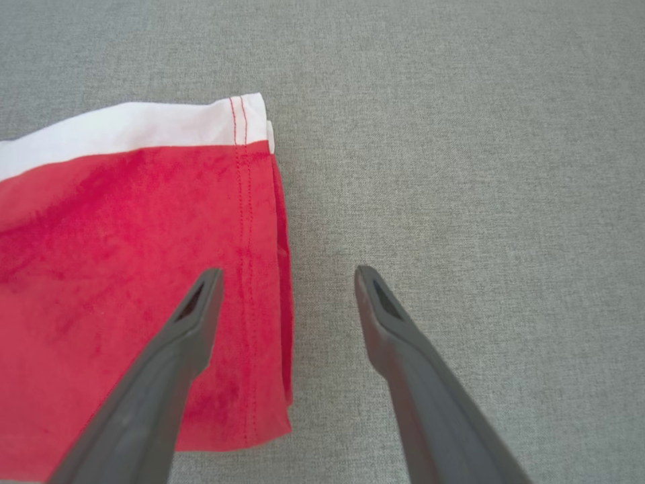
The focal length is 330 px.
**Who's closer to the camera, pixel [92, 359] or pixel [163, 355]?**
That would be pixel [163, 355].

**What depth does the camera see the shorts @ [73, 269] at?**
Looks like 134 millimeters.

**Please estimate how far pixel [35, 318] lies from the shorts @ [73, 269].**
25 millimeters

